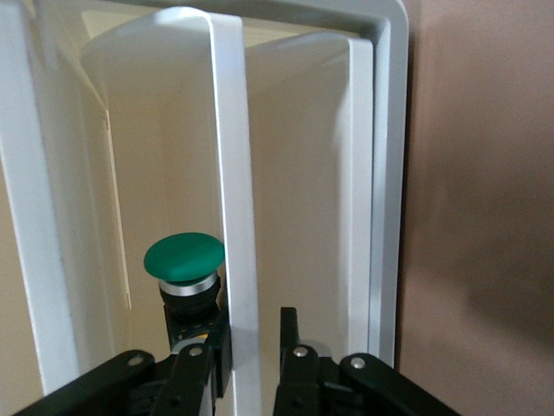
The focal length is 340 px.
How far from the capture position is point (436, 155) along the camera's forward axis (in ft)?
0.492

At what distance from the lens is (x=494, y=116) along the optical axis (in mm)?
124

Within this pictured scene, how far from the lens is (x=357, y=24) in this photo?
0.147 meters

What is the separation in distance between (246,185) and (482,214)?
0.310 ft

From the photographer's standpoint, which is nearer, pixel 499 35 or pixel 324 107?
pixel 499 35

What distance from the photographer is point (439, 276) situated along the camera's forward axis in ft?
0.503

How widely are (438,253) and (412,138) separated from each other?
0.185 ft

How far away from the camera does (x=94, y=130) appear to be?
242 millimetres

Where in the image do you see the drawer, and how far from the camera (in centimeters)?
[232,217], 13.8 centimeters

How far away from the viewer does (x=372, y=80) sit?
0.157m

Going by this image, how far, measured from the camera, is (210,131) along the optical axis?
167 millimetres

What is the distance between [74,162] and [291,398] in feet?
0.430

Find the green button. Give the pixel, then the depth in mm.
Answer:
[184, 269], 155 mm

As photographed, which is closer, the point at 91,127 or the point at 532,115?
the point at 532,115

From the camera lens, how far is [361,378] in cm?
10.2

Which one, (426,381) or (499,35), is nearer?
(499,35)

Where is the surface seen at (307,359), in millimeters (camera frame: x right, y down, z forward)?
(10, 50, 115)

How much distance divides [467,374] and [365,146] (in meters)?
0.111

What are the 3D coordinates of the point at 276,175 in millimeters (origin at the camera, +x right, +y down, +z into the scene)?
(-2, -28, 262)
